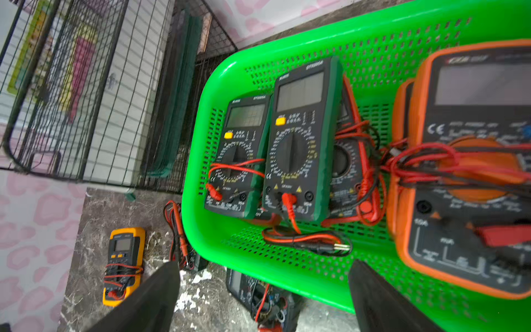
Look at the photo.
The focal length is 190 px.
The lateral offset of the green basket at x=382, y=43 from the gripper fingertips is 13 centimeters to the right.
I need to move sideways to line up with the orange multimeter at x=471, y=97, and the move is 16 centimeters to the right.
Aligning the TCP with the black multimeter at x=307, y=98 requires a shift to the right.
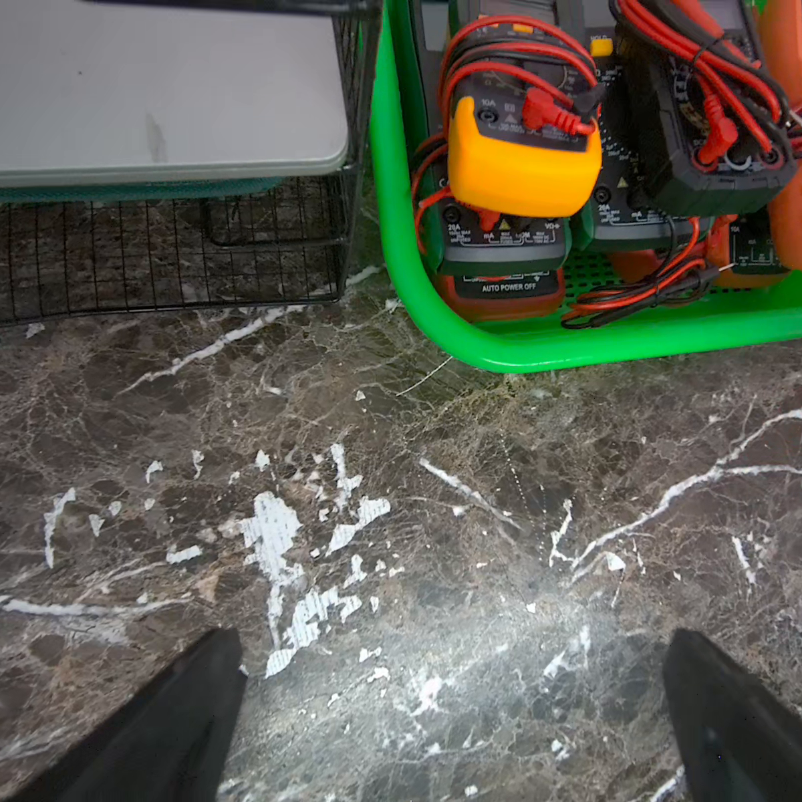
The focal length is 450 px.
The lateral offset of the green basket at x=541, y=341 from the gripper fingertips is 5 centimeters to the right.
